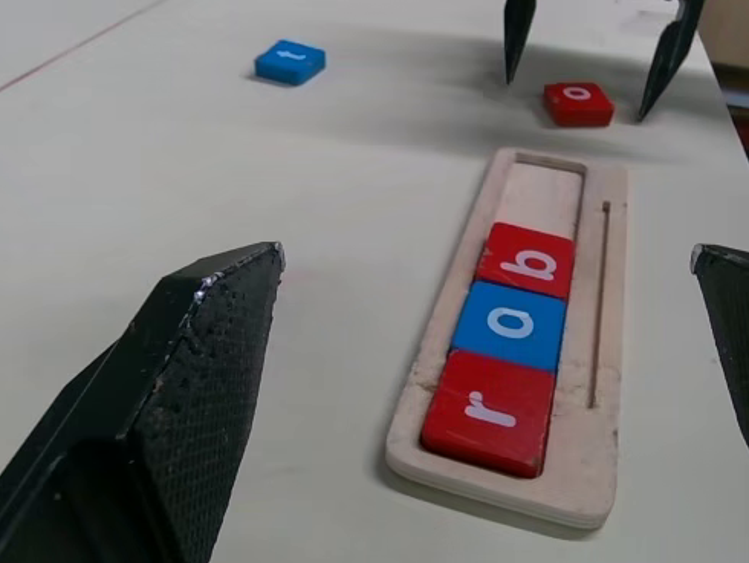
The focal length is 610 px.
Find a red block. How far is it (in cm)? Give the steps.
Pixel: (486, 421)
Opposite edges: (433, 399), (547, 427)
Span in pixels = sqrt((547 - 433)**2 + (427 - 399)**2) = 117 px
Real span ~ 3.1 cm
Depth = focal length * real span / span in pixels = 610 * 3.1 / 117 = 16.2 cm
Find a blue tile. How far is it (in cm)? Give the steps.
Pixel: (506, 325)
Opposite edges: (462, 313), (561, 336)
Span in pixels = sqrt((561 - 462)**2 + (336 - 313)**2) = 102 px
Real span ~ 3.2 cm
Depth = focal length * real span / span in pixels = 610 * 3.2 / 102 = 19.1 cm
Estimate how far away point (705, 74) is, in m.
0.39
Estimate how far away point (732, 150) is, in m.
0.31
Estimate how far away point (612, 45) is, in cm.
41.4
